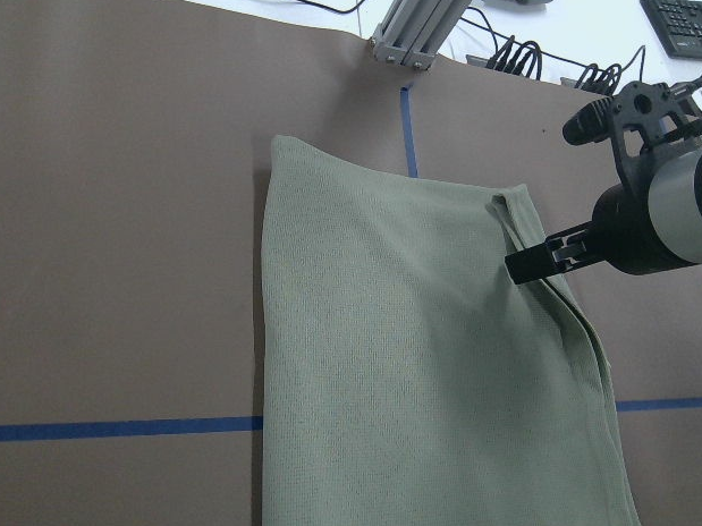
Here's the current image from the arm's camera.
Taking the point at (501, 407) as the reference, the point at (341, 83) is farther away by 3.3 inches.
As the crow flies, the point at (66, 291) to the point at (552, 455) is 16.5 inches.
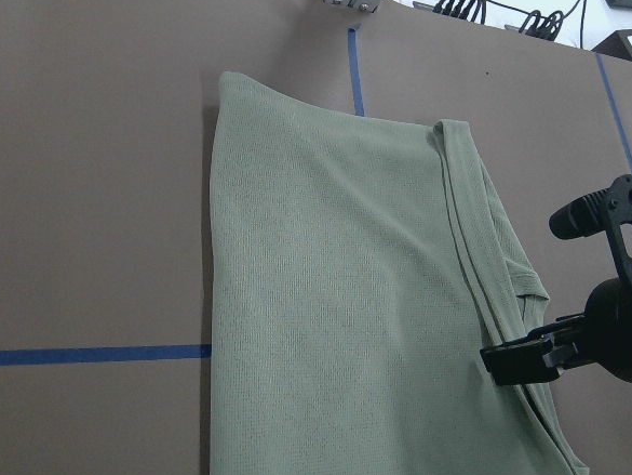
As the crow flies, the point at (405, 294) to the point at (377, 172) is 4.9 inches.
